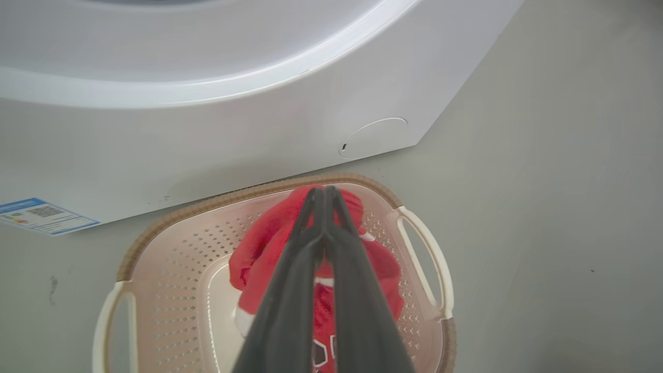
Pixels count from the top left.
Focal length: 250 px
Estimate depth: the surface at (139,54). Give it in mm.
193 mm

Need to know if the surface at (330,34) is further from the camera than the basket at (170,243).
No

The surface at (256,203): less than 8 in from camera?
No

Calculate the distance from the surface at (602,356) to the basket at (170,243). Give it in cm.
64.8 cm

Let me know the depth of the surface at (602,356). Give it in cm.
36.7 cm

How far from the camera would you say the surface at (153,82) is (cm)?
21.4 cm

